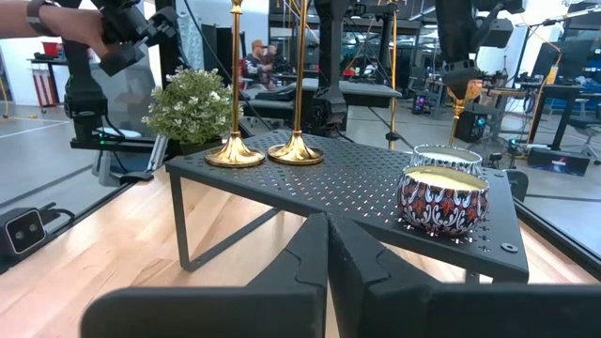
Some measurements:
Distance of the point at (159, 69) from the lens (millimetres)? 703 mm
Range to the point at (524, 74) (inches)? 155.7 in
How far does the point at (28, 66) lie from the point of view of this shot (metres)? 4.944 m
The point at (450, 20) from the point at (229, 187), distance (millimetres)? 487 mm
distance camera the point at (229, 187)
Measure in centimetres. 28.3 cm
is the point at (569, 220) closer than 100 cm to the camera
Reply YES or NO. NO
